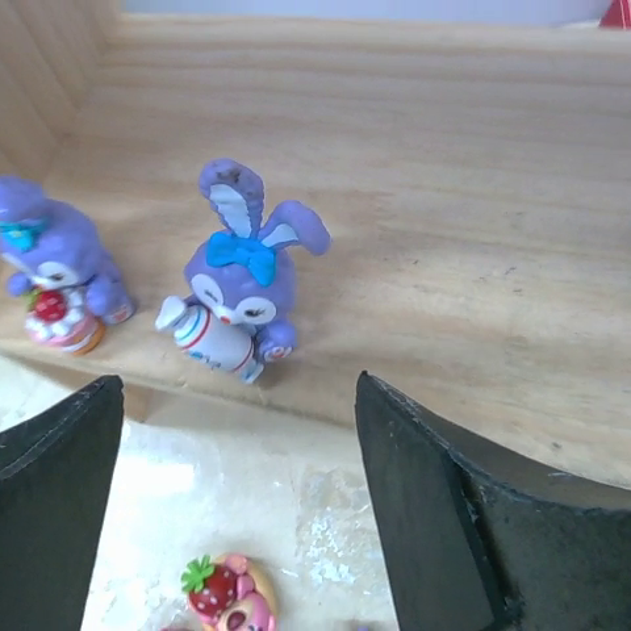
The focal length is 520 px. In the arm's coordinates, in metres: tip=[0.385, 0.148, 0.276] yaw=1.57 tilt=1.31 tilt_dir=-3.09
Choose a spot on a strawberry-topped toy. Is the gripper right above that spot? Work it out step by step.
Strawberry-topped toy: pixel (229, 592)
Going straight down, the gripper lands at: (310, 491)
Error right in the image ≈ -0.050 m
Error up in the image ≈ -0.065 m
Image right, in the arm's axes = (cos(yaw), sin(yaw)) = (cos(1.57), sin(1.57)) = (0.001, 1.000)
Image up, in the arm's axes = (-sin(yaw), cos(yaw)) = (-1.000, 0.001)
Move = error right × image right + error up × image up = -0.050 × (0.001, 1.000) + (-0.065) × (-1.000, 0.001) = (0.065, -0.050) m
Goal = tip + move = (0.385, 0.148) + (0.065, -0.050) = (0.450, 0.098) m
Length of the move = √(0.065² + (-0.050)²) = 0.082 m
Lined up (within 0.02 m)? 0.082 ≥ 0.02, so no
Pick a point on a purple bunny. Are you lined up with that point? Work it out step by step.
Purple bunny: pixel (49, 239)
Going straight down, the gripper lands at: (310, 491)
Error right in the image ≈ -0.063 m
Error up in the image ≈ 0.053 m
Image right, in the arm's axes = (cos(yaw), sin(yaw)) = (cos(1.57), sin(1.57)) = (0.001, 1.000)
Image up, in the arm's axes = (-sin(yaw), cos(yaw)) = (-1.000, 0.001)
Move = error right × image right + error up × image up = -0.063 × (0.001, 1.000) + 0.053 × (-1.000, 0.001) = (-0.053, -0.063) m
Goal = tip + move = (0.385, 0.148) + (-0.053, -0.063) = (0.332, 0.085) m
Length of the move = √((-0.053)² + (-0.063)²) = 0.082 m
Lined up (within 0.02 m)? 0.082 ≥ 0.02, so no
